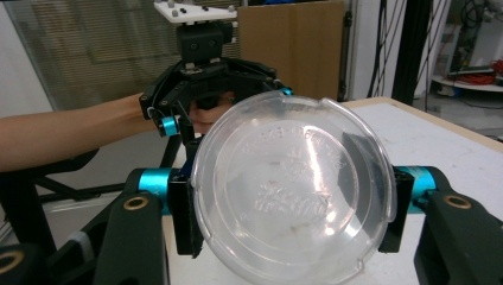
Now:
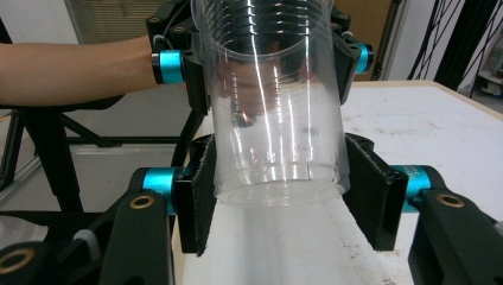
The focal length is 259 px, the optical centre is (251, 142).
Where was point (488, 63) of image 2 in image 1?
[437, 69]
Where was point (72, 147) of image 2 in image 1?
[46, 206]
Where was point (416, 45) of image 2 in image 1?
[372, 61]
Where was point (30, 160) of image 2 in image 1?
[1, 227]
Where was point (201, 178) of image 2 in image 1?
on the gripper
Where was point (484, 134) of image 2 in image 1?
[431, 143]
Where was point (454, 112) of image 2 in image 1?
[405, 125]
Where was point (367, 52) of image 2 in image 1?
moved
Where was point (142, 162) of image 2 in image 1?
hidden
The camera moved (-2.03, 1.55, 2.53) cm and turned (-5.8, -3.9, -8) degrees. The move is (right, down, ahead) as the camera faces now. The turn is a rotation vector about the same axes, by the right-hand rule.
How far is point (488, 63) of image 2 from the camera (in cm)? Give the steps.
Match in image 1: (437, 69)
Lens distortion: small
Corrected for the turn = (437, 69) rotated by (5.8, 3.9, 8) degrees = (483, 66)
Disparity in x = 483 - 488 = -5 px, too small to triangulate
Depth by eye ≈ 223.1 cm
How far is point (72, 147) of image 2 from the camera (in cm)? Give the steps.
Match in image 1: (46, 206)
Lens distortion: small
Corrected for the turn = (46, 206) rotated by (5.8, 3.9, 8) degrees = (71, 150)
Disparity in y = 150 - 147 = 3 px, too small to triangulate
Depth by eye ≈ 145.3 cm
